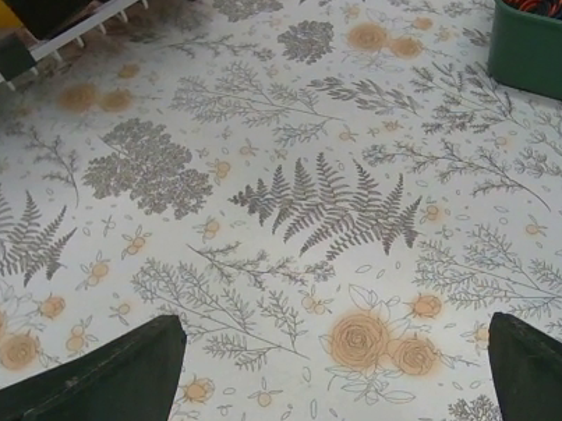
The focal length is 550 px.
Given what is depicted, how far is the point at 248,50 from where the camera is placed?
561 mm

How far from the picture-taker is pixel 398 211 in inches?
17.08

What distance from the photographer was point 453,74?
1.657ft

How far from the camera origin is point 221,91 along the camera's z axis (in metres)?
0.536

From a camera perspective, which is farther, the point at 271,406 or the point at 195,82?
the point at 195,82

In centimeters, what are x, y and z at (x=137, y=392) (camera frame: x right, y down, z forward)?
(-3.0, 3.9, 11.7)

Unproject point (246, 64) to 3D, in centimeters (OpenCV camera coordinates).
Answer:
(-3.2, -14.0, 55.0)

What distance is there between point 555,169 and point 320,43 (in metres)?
0.256

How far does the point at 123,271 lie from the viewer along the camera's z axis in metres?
0.443

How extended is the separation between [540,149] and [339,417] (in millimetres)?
276

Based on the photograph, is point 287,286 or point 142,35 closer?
point 287,286

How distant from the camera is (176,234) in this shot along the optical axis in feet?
1.488

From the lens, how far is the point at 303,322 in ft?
1.295

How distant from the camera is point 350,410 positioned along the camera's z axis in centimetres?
35.5

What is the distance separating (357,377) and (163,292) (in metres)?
0.162

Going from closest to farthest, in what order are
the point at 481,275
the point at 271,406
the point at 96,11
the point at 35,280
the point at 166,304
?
the point at 271,406
the point at 481,275
the point at 166,304
the point at 35,280
the point at 96,11

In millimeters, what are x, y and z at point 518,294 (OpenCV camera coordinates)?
(172, 61, 379)

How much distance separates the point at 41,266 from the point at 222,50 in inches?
10.52

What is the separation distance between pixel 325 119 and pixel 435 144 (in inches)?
3.97

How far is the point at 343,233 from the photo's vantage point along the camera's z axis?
43.0 centimetres

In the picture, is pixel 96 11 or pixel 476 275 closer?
pixel 476 275

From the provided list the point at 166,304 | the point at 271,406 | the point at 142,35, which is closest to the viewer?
the point at 271,406

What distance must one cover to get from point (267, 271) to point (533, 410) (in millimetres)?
322
